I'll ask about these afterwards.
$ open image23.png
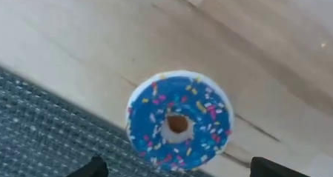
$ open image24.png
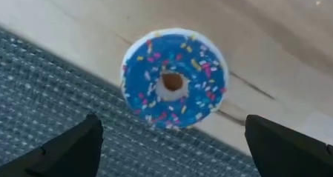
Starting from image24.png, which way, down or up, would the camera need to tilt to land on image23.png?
Up
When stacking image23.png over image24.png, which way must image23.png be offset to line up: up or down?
Up
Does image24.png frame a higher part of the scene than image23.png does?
No
